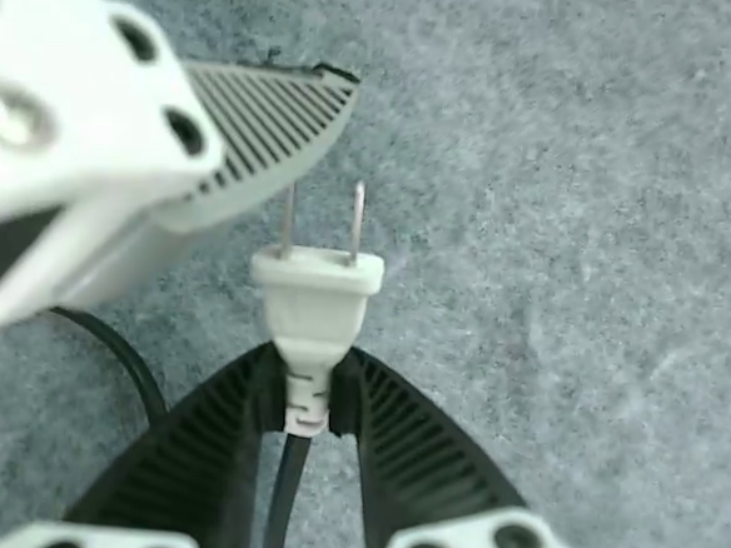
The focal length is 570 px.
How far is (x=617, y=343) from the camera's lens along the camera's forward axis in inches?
8.05

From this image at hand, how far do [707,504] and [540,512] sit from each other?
0.059m

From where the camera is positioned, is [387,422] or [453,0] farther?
[453,0]

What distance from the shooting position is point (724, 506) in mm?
193

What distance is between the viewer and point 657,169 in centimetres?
22.2

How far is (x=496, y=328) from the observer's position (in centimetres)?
20.1

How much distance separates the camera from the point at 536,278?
0.206m

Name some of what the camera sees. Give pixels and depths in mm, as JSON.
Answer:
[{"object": "white plug", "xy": [311, 294], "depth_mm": 118}]

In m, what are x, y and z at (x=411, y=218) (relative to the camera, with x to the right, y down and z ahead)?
(0.017, -0.020, 0.206)

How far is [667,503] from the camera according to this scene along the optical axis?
7.54 inches

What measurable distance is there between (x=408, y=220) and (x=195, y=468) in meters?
0.132

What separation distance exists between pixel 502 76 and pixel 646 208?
0.246 ft

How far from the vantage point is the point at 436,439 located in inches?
3.88

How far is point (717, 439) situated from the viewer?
20.0 centimetres

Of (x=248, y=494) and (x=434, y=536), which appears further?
(x=248, y=494)

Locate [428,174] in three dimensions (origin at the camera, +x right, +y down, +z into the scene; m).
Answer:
(0.024, -0.037, 0.210)

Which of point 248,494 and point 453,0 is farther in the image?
point 453,0

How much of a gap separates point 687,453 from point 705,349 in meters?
0.038
